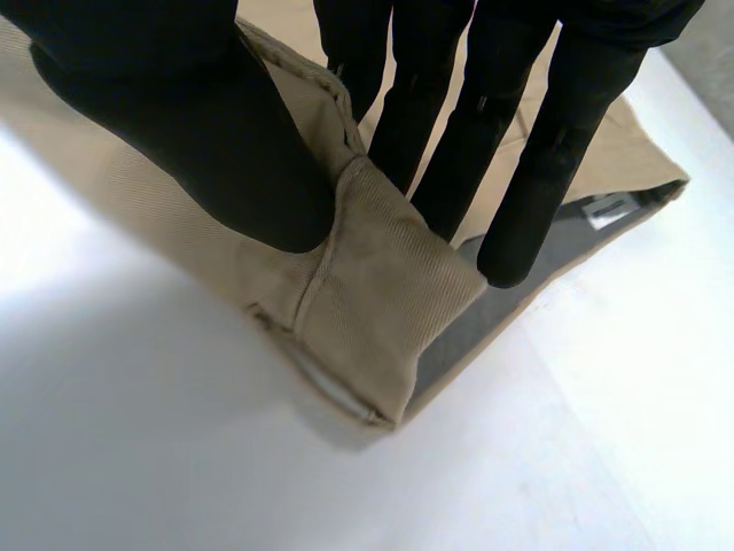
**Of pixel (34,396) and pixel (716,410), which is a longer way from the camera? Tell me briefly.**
Looks like pixel (716,410).

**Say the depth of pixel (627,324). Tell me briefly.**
Somewhere near 24.7 centimeters.

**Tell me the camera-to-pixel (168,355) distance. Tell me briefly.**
I'd say 15.3 centimeters.

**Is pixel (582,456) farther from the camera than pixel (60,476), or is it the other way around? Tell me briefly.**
Pixel (582,456), I'd say.

